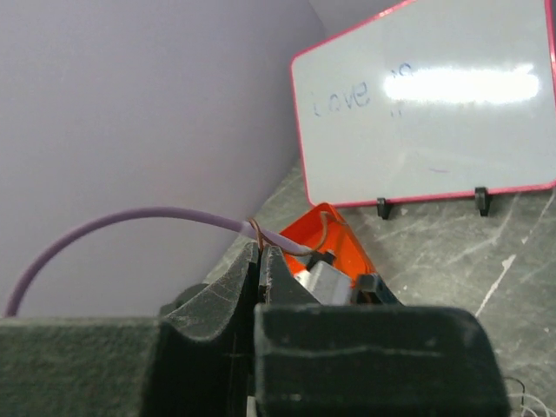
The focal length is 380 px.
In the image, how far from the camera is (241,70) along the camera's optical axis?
0.765 meters

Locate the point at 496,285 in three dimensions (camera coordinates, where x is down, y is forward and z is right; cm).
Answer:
(9.7, 47.5, 27.7)

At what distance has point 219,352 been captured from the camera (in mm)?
46

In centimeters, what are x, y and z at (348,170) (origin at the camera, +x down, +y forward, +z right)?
(-6.7, 66.9, 12.5)

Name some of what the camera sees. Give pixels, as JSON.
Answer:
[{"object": "reddish strand", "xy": [254, 228]}]

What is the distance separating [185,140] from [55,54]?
252 millimetres

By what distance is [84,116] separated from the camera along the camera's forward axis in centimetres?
62.9

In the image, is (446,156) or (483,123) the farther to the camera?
(446,156)

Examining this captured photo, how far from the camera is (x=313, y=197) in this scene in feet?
2.408

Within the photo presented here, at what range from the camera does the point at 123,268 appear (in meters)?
0.739

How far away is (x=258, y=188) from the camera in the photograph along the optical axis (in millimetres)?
866

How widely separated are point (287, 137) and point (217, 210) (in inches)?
9.23

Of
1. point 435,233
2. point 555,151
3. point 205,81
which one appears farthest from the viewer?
point 205,81

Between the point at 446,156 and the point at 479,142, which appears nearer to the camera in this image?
the point at 479,142

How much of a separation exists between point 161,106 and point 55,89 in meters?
0.171

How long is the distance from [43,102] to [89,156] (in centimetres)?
10.8

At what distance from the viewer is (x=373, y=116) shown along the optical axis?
62.0 cm

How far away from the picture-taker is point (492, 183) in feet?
1.662
